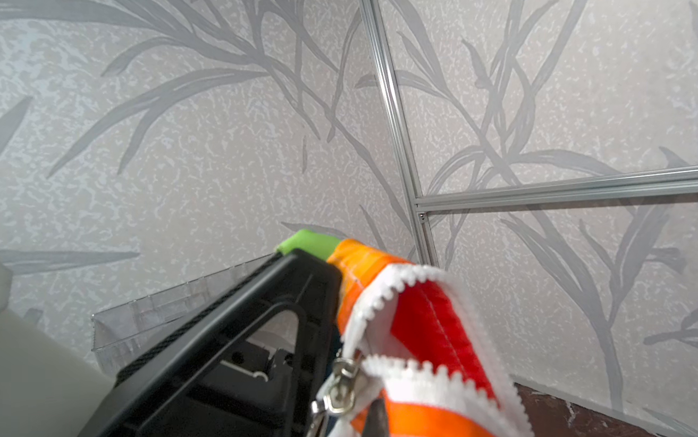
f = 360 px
Which of these is closer to the viewer: the small metal slider near (341, 385) or point (645, 367)? Use a full sentence.
Looking at the small metal slider near (341, 385) and point (645, 367), what sits nearer the lens is the small metal slider near (341, 385).
How far away from the viewer does the white zipper teeth near (422, 276) sit? No need to be exact. Use a full sentence.
The picture puts the white zipper teeth near (422, 276) at a depth of 10 centimetres.
Check: point (125, 248) nearer than 30 centimetres to camera?
No
Tell me the distance from the viewpoint to point (580, 209). No need to be exact. Use a full sentence.
From where the picture was taken, point (580, 209) is about 58 centimetres away.
Point (628, 94) — depth? No need to be exact. Use a full sentence.
In camera coordinates, point (628, 94) has a depth of 48 centimetres.
How far away does point (335, 104) sit from the point where this was shot? No need to be exact. Use a full sentence.
From where the picture was taken, point (335, 104) is about 80 centimetres away.
Distance of point (627, 65) from the lens? No need to be exact. Use a full sentence.
The estimated depth of point (627, 65) from the camera is 47 centimetres.
Tell me the distance from the viewpoint to point (387, 28). No need to be exact. Use a full sentence.
Relative to the camera, point (387, 28) sits at a depth of 83 centimetres.
